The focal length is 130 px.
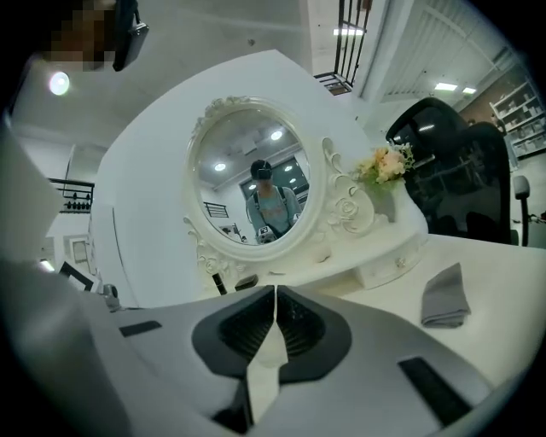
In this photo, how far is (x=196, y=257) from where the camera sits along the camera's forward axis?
45.3cm

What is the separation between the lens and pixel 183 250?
457mm

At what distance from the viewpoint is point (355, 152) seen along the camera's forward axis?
0.33m

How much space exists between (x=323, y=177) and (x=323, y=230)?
15.5 centimetres

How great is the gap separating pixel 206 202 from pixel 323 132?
0.49 metres

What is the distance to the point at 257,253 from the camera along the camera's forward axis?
1.285 ft

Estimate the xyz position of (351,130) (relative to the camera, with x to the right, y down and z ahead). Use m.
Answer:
(0.254, -0.295, 0.345)

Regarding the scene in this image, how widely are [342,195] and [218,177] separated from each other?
1.487 ft

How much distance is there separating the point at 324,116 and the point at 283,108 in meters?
0.15

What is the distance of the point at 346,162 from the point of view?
13.18 inches

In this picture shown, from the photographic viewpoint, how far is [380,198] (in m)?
0.30

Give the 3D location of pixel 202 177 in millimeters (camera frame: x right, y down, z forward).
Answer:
(-305, -168, 482)

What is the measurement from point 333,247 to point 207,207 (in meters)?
0.46

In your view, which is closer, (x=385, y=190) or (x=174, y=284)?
(x=385, y=190)

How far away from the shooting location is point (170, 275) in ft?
1.49

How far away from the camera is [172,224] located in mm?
463

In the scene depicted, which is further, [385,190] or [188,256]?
[188,256]

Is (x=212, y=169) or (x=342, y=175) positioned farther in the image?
(x=212, y=169)

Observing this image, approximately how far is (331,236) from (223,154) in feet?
1.68

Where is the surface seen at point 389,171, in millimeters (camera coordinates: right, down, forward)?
(284, -118, 250)

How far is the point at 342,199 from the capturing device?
33.8 centimetres
